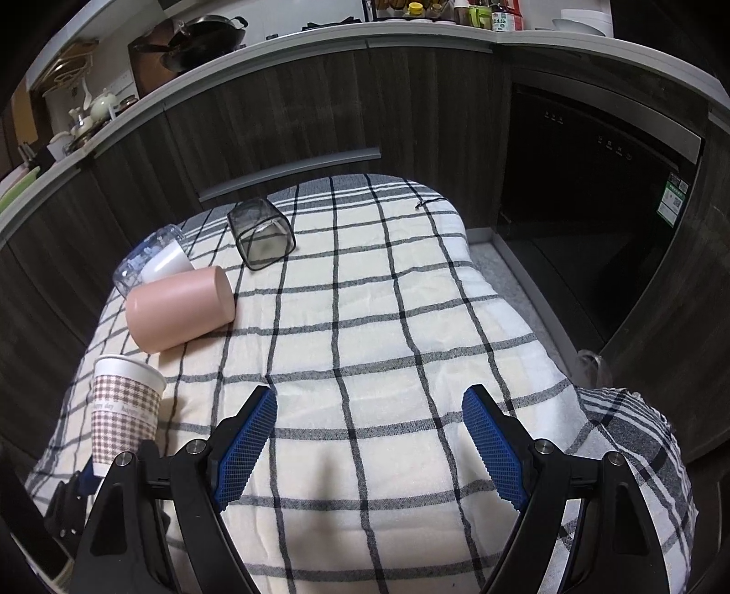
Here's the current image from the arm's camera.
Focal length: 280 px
[request] how far pixel <519, 258> from pixel <470, 239>
Report lengths in inches. A rough figure will do. Reply in plain English.
[reply] 9 inches or so.
[request] From the camera, how far is pixel <519, 258>, in inches? A rough figure will do. Reply in plain English.
[reply] Estimated at 33 inches.
[request] is pixel <251, 223> nearer to camera compared to pixel <470, 239>
Return a boolean.
[reply] True
[request] Give the depth of pixel <561, 375> relative to the camera. Report lengths in inches. A rough figure will do. Reply in plain English.
[reply] The depth is 7 inches.
[request] Pixel <251, 223> and pixel <351, 79>: distance, in inches? A rough figure will do. Reply in plain English.
[reply] Estimated: 23 inches.
[request] Depth to pixel <480, 296>, please. Report lengths in inches. A rough figure will do. Reply in plain English.
[reply] Around 10 inches.
[request] How far from the camera would you say pixel <584, 394> is, in inches? A rough figure will do. Reply in plain English.
[reply] Somewhere near 6 inches.
[request] Find the distance between pixel <351, 79> and the camera. Report lengths in inches. A rough figure will do. Reply in plain English.
[reply] 22 inches or so.
